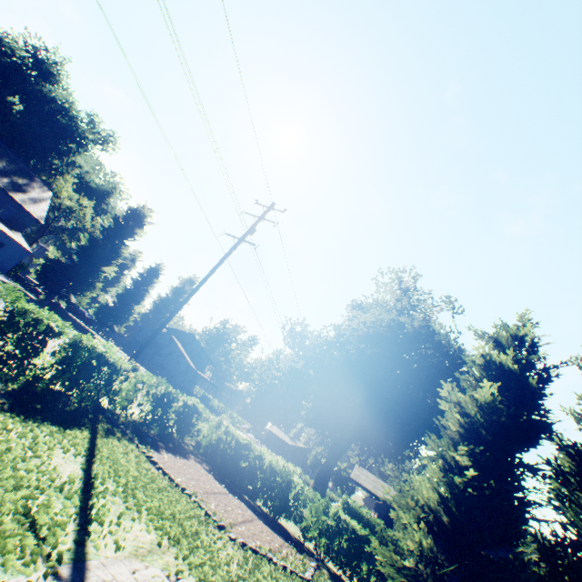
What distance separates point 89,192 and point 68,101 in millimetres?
24628

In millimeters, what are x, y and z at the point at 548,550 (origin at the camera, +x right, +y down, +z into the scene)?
(7337, 7388, 8281)

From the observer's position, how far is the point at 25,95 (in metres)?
44.5

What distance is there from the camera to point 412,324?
2791 cm

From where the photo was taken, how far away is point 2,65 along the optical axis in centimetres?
3878

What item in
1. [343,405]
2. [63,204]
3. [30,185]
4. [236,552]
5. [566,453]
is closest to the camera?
[236,552]

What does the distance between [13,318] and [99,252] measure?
30.8 metres

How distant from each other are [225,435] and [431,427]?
75.9ft

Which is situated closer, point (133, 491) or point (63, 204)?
point (133, 491)

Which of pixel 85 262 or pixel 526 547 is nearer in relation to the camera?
pixel 526 547

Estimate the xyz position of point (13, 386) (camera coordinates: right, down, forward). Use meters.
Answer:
(-6.70, 2.29, 7.02)

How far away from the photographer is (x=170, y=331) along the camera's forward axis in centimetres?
6181

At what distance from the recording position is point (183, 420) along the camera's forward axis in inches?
524

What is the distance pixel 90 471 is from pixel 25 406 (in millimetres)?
2257

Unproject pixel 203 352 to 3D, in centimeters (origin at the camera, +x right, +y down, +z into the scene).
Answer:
(-1840, 1287, 6103)

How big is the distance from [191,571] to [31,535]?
8.97ft

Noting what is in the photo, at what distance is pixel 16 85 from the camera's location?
4050cm

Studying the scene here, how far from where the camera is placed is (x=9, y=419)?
18.1 feet

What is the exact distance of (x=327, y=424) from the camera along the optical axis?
27.3 metres

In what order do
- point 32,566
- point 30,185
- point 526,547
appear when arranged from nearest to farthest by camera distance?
point 32,566, point 526,547, point 30,185

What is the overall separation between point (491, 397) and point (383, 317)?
56.0 feet

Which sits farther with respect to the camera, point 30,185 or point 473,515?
point 30,185

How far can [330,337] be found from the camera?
1179 inches
